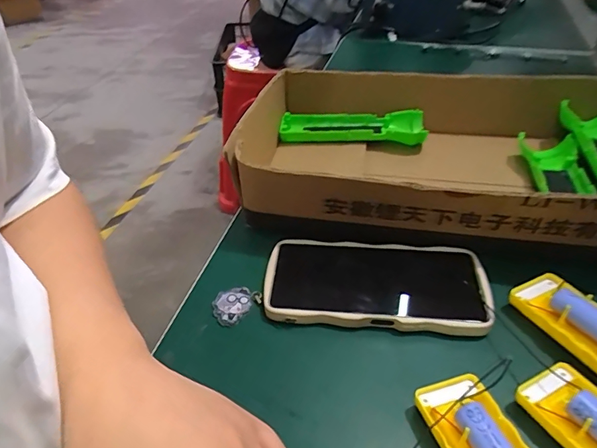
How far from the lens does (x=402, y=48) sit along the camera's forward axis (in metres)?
0.782

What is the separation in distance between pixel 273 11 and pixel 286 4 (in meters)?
0.040

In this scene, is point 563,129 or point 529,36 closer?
point 563,129

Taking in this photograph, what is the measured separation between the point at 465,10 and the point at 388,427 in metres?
0.703

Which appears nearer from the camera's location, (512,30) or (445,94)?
(445,94)

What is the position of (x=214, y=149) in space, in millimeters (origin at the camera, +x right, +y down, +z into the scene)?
(-368, -324, 1943)

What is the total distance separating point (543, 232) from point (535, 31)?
18.88 inches

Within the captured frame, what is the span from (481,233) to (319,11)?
0.992m

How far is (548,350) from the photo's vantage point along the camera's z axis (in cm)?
31.0

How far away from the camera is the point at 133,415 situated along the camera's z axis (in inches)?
7.27

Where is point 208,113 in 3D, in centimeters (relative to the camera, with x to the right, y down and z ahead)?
(-44.9, -54.6, 221.6)

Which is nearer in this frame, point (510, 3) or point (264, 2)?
point (510, 3)

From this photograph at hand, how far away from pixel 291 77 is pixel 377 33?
0.347m

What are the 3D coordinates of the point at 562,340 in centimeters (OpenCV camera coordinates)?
(17.6, 7.8, 30.7)

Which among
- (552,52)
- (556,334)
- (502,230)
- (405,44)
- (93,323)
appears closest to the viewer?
(93,323)

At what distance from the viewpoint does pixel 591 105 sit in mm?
471

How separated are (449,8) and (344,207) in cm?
55.3

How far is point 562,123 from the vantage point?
47.4cm

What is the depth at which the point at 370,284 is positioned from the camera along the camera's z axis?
0.380 m

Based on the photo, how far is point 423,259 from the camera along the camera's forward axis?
37.2cm

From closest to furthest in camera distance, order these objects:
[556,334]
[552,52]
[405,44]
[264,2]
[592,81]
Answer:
[556,334] < [592,81] < [552,52] < [405,44] < [264,2]

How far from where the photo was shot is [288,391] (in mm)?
302

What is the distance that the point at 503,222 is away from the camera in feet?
1.160
